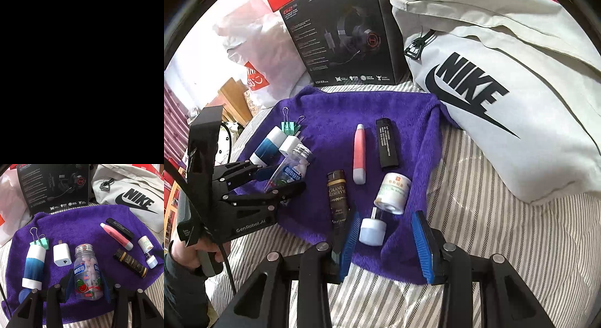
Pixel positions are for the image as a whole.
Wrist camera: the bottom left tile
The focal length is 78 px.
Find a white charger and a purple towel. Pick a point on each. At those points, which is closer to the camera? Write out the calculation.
White charger: at (62, 255), depth ≈ 11.3 cm
Purple towel: at (82, 224), depth ≈ 18.3 cm
Comparison: 11.3 < 18.3
Closer: white charger
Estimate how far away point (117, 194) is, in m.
0.176
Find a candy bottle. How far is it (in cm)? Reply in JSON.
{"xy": [87, 272], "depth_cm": 9.1}
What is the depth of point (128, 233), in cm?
15.9
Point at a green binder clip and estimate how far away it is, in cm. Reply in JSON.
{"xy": [43, 242], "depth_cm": 13.9}
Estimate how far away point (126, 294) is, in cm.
6.0
